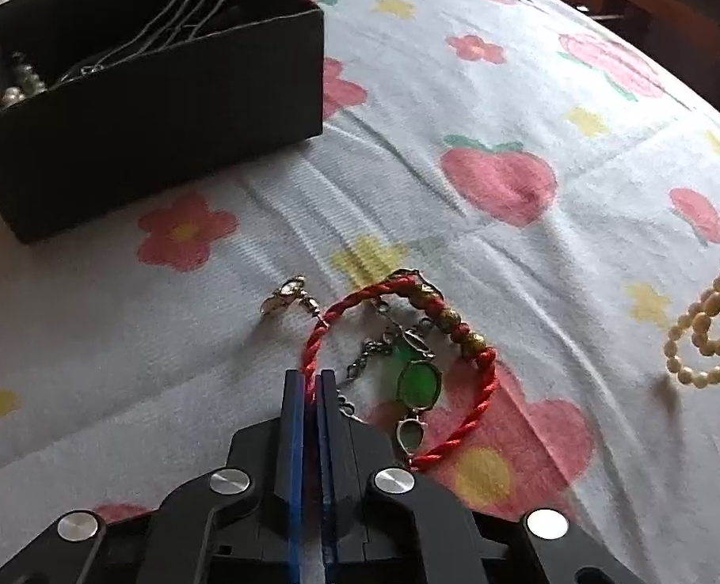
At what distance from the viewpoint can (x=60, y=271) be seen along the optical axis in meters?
0.145

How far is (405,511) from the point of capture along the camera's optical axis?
0.073 metres

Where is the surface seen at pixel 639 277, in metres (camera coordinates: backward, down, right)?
(-0.164, -0.004, 0.107)

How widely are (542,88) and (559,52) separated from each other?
0.057 meters

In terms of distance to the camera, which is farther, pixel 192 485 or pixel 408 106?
pixel 408 106

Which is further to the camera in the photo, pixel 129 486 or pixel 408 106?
pixel 408 106

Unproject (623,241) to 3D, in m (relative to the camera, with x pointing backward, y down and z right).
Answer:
(-0.173, -0.018, 0.105)

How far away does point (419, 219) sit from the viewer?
170 millimetres

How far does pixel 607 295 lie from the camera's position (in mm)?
158

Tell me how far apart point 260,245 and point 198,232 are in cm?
2.3

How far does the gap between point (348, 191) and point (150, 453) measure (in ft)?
0.366

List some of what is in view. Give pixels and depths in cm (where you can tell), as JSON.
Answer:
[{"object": "twisted red cord bracelet", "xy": [474, 400]}, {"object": "black cardboard box", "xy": [151, 154], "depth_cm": 15.1}, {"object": "green-stone chain bracelet", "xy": [417, 388]}, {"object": "strawberry-print bed cover", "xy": [548, 107], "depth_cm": 22.0}]

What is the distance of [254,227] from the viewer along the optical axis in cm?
16.2

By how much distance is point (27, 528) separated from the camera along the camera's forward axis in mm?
99

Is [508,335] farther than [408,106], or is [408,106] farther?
[408,106]

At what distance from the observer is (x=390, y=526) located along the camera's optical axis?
2.88 inches

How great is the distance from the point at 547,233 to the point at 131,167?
0.497 ft

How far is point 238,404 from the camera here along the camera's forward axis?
128 millimetres
